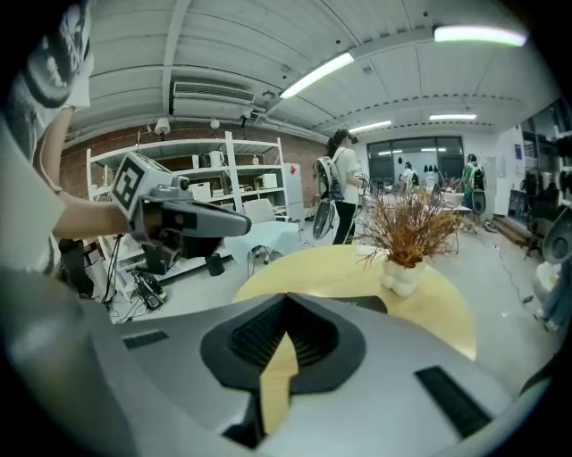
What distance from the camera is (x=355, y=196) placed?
1.170 m

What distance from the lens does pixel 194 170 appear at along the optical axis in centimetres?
151.2

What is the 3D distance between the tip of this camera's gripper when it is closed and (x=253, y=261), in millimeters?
2023

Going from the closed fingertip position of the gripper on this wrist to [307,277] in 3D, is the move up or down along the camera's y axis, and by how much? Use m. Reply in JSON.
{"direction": "down", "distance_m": 0.102}

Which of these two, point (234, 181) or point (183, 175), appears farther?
point (234, 181)

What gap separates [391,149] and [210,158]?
565.8 centimetres

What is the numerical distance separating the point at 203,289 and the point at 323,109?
169.40 inches

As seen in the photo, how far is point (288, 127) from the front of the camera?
2803 millimetres

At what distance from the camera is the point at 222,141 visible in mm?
1692

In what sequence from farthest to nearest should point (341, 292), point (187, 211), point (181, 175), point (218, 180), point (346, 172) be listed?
point (218, 180), point (181, 175), point (346, 172), point (341, 292), point (187, 211)

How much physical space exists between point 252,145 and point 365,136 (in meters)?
4.672

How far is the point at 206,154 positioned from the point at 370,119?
13.970 feet

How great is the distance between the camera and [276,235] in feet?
3.373

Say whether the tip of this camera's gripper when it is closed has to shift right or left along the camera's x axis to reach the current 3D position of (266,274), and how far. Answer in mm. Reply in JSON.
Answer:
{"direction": "left", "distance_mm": 58}

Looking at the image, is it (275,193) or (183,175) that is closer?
(183,175)

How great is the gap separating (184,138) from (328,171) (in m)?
2.457

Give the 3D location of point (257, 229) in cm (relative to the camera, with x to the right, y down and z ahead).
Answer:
(-25.5, 3.2, 119.3)

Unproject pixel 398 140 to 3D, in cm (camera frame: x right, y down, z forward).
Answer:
(397.1, -304.7, 346.6)

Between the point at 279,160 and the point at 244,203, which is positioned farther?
the point at 279,160

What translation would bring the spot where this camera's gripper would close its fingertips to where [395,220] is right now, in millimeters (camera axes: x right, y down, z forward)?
(211, -65, 104)

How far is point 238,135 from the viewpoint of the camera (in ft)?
7.800

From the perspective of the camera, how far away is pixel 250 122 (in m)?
2.354

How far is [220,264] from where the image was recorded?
175.1 centimetres

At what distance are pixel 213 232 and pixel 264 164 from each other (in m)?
3.060

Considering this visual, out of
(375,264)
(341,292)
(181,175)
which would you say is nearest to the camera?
(341,292)

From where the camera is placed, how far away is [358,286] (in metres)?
0.316

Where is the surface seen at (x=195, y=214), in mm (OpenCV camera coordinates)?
(-91, -12, 119)
